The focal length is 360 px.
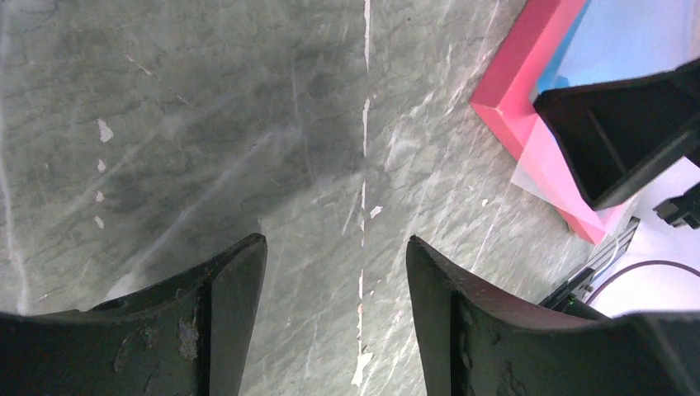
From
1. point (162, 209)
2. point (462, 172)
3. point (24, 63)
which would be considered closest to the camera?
point (24, 63)

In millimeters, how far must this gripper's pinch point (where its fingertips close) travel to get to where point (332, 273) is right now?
52

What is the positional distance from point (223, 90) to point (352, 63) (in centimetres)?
5.5

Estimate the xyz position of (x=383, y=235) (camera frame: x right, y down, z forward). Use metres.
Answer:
(0.020, 0.021, 0.210)

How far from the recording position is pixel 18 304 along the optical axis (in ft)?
0.366

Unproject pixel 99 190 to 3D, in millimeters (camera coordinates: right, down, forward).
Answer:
(-79, -3, 112)

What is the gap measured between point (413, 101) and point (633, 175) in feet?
0.345

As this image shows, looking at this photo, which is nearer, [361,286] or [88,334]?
[88,334]

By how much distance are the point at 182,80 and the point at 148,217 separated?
0.160 feet

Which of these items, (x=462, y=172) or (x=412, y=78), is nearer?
(x=412, y=78)

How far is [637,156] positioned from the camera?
0.161 m

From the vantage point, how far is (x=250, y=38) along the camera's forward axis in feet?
0.394

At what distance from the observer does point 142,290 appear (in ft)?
0.283

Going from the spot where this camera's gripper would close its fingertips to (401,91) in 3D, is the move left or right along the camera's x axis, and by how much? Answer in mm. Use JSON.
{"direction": "right", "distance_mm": 31}

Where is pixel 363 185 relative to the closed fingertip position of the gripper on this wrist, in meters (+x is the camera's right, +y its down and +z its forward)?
(0.013, -0.025, 0.033)

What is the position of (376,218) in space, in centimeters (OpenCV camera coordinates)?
(1.5, 1.0, 19.9)

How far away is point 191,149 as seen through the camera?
12.4 cm

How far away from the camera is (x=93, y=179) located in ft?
0.360

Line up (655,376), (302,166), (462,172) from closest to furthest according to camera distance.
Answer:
(655,376), (302,166), (462,172)

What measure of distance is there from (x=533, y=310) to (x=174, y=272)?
0.412 ft

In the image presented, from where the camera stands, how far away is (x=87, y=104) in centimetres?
10.1

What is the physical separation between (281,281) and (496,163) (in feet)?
0.565

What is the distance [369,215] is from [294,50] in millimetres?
96

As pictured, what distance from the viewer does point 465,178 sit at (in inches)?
9.35

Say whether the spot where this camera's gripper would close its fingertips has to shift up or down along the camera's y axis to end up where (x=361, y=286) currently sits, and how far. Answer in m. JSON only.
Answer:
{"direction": "down", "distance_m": 0.035}

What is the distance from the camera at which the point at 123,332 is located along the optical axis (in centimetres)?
5.6

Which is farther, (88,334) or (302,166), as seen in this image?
(302,166)
